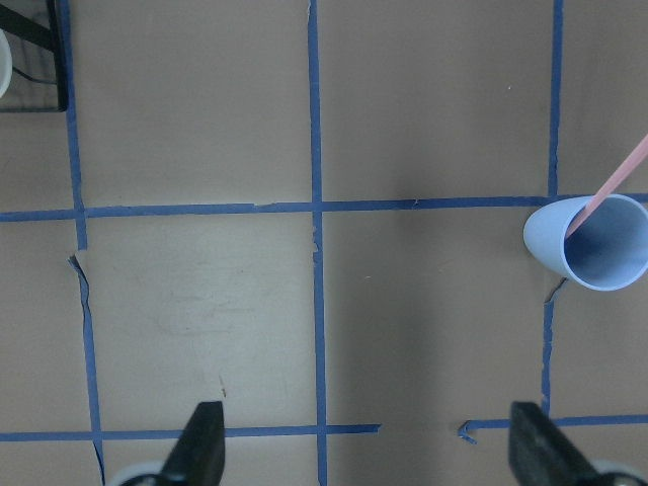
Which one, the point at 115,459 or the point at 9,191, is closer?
the point at 9,191

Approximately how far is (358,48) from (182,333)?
338 millimetres

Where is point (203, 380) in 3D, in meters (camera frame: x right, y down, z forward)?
(-0.130, 0.142, 0.493)

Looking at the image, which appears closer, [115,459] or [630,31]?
[630,31]

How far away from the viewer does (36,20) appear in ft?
1.46

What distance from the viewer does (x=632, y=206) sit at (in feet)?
1.25

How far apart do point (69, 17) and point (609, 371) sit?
2.147 feet

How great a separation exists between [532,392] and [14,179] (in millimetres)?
575

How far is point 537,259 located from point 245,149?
0.32 metres

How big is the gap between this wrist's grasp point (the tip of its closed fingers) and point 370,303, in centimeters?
32.8

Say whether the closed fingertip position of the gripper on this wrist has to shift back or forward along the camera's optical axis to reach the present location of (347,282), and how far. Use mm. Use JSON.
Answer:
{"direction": "forward", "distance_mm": 324}

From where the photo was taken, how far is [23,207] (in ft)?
1.54

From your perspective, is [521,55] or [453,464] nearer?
[521,55]

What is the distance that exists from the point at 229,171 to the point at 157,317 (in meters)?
0.17

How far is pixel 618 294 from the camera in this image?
489mm

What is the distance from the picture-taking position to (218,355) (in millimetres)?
491

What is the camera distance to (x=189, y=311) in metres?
0.48

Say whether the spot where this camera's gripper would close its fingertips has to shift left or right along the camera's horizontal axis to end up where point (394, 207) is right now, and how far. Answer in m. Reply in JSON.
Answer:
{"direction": "right", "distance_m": 0.056}

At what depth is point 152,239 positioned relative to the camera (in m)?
0.48

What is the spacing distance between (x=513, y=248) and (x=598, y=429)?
0.727ft

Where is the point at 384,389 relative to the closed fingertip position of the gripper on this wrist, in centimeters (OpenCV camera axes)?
(4.8, 9.5, 33.7)

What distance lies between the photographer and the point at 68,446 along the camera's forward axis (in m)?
0.50

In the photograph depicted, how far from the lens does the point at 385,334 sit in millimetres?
490

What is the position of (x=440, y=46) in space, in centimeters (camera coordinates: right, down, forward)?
(11.2, -19.5, 45.9)

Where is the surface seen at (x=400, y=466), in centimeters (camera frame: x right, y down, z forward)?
(8.0, 23.9, 50.6)
